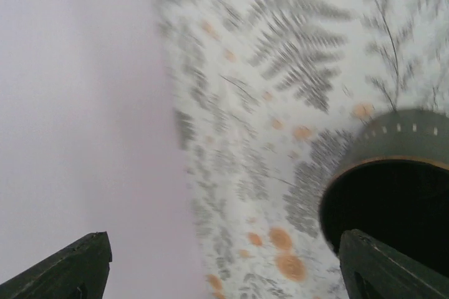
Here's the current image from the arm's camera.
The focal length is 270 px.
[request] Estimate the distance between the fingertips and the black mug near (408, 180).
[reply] Around 198mm, I'd say.
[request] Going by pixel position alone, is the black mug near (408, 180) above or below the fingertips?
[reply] The black mug near (408, 180) appears above the fingertips in the picture.
